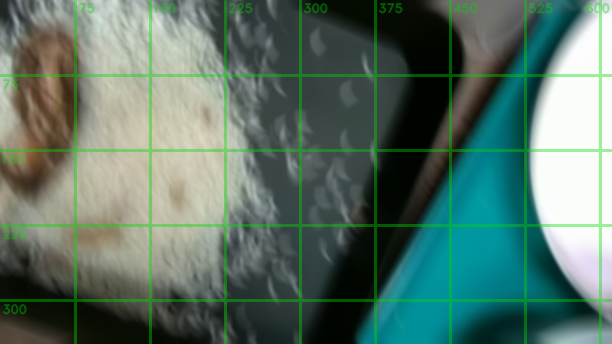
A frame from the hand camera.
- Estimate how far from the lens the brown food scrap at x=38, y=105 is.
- 0.257 m.
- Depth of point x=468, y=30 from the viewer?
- 0.312 m.
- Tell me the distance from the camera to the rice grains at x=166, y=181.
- 0.285 m.
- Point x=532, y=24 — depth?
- 0.318 m.
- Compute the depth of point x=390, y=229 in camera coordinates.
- 0.279 m.
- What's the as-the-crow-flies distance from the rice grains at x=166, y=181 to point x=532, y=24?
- 0.193 m.
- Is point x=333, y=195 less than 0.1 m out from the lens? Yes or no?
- No.
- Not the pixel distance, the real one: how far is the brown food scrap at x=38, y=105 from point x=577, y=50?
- 0.244 m.
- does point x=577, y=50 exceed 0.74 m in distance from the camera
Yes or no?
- No.
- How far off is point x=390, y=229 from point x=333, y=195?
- 0.038 m.
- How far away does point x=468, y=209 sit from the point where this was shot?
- 0.315 m.
